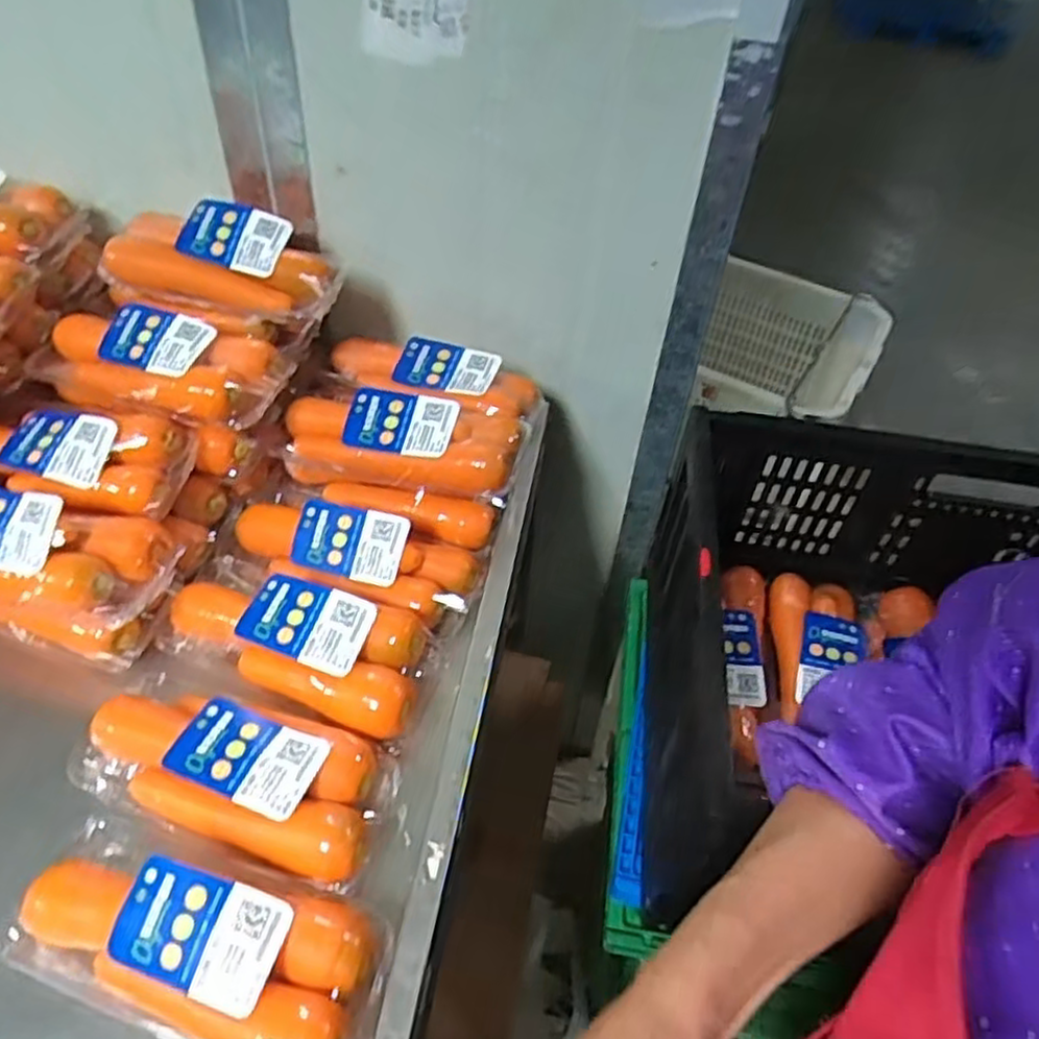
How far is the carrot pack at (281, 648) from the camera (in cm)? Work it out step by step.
Edges: (170, 604), (414, 683)
Actual size: about 20.3 cm
Apparent size = sqrt((414 - 170)^2 + (683 - 604)^2) = 256 px
Focal length: about 760 px
Distance from the camera = focal length * actual size / apparent size = 760 * 20.3 / 256 = 60.3 cm
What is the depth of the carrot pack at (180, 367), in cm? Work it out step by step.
Edges: (42, 350), (286, 387)
Actual size: about 22.1 cm
Apparent size = sqrt((286 - 42)^2 + (387 - 350)^2) = 247 px
Distance from the camera = focal length * actual size / apparent size = 760 * 22.1 / 247 = 68.0 cm
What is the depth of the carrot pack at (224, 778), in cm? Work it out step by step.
Edges: (92, 715), (370, 824)
Actual size: about 20.8 cm
Apparent size = sqrt((370 - 92)^2 + (824 - 715)^2) = 299 px
Distance from the camera = focal length * actual size / apparent size = 760 * 20.8 / 299 = 52.9 cm
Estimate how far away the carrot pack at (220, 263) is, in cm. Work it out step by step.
Edges: (112, 237), (337, 291)
Actual size: about 21.5 cm
Apparent size = sqrt((337 - 112)^2 + (291 - 237)^2) = 231 px
Distance from the camera = focal length * actual size / apparent size = 760 * 21.5 / 231 = 70.7 cm
